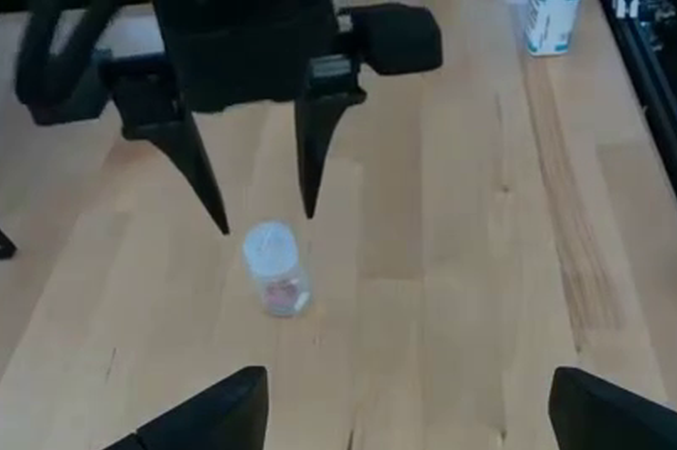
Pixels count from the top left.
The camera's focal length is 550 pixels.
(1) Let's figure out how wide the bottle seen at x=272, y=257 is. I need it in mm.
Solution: roughly 29 mm
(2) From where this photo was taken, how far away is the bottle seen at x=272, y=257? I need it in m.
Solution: roughly 0.331 m
